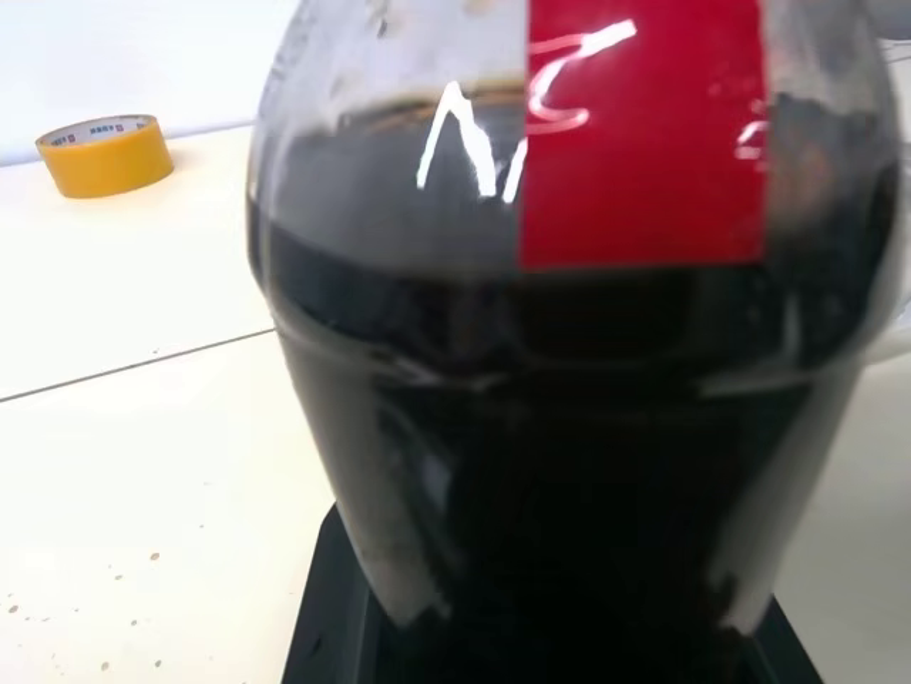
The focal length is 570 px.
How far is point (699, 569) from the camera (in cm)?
9.1
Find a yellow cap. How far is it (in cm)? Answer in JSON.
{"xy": [100, 157], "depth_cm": 40.2}
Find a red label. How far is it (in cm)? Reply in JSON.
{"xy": [652, 185], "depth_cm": 14.2}
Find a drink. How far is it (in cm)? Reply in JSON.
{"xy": [558, 448], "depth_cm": 9.5}
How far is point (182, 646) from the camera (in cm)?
14.5
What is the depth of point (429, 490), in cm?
9.6
